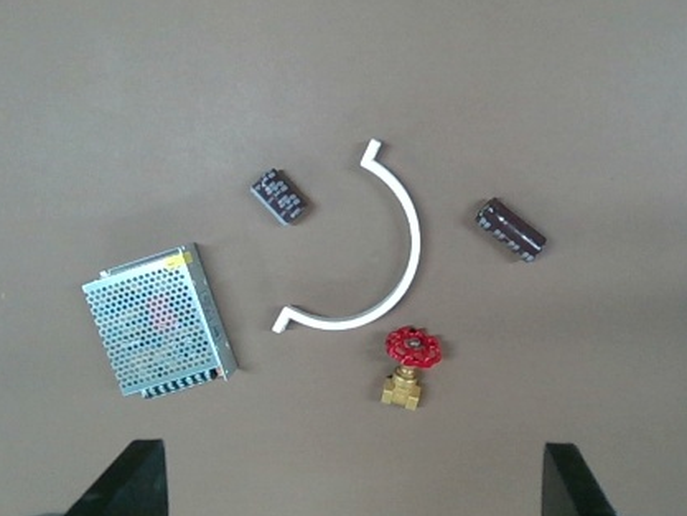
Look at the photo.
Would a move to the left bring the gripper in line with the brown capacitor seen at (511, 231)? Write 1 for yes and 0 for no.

0

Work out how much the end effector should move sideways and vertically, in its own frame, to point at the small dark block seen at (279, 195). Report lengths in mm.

Left by 94 mm and up by 62 mm.

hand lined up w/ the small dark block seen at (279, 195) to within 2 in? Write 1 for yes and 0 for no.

0

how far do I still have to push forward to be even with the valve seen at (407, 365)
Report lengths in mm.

406 mm.

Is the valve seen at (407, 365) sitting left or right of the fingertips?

Right.

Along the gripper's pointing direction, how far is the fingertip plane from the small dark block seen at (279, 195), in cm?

42.0 cm.

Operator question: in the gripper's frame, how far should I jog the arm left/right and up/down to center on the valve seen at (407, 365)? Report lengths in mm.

Right by 22 mm and down by 90 mm.

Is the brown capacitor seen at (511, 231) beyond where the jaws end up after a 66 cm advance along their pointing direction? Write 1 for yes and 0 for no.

0

